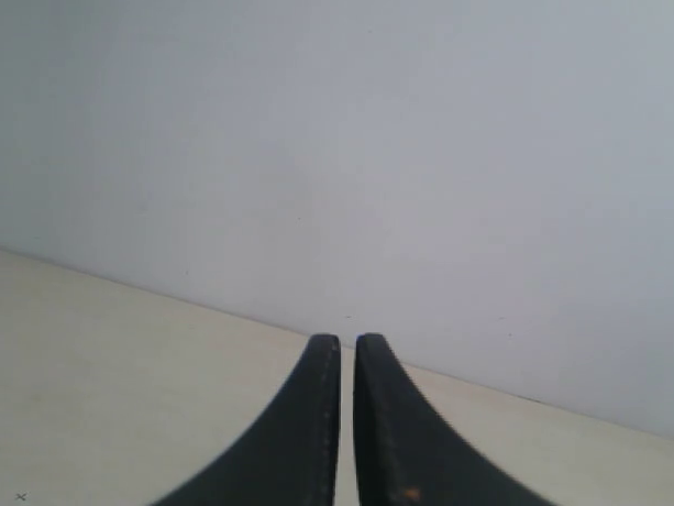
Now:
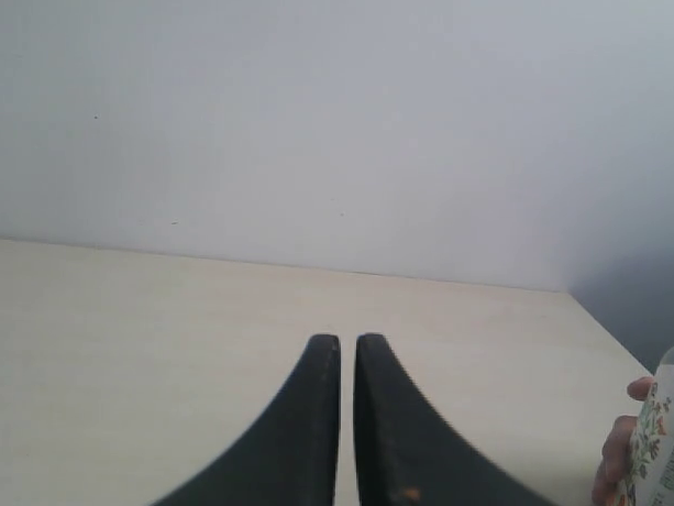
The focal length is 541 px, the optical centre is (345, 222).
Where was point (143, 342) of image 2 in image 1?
hidden
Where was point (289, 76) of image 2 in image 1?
[473, 200]
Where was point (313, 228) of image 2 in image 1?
[479, 344]
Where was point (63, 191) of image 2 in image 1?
[265, 278]
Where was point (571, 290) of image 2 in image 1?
out of view
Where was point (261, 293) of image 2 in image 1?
hidden
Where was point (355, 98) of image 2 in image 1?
[537, 226]
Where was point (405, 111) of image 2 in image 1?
[589, 244]
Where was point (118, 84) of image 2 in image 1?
[323, 195]
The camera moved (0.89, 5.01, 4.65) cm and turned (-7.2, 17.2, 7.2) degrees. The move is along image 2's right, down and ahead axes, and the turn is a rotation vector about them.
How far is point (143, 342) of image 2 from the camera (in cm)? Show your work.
In image 1: hidden, so can't triangulate
Depth ≈ 51.3 cm
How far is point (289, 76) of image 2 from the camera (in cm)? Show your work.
In image 1: (473, 200)
Lens distortion: small
Corrected for the turn = (473, 200) rotated by (7.2, -17.2, -7.2) degrees = (301, 127)
Parallax in y = 127 - 76 = 51 px
Pixels from centre = 127 - 222 = -95 px
Depth = (focal length · move down - pixels from centre · move ahead) / parallax = (541 · 5.01 - (-95) · 4.65) / 51 = (2710.41 - (-441.75)) / 51 = 3152.16 / 51 = 61.8 cm
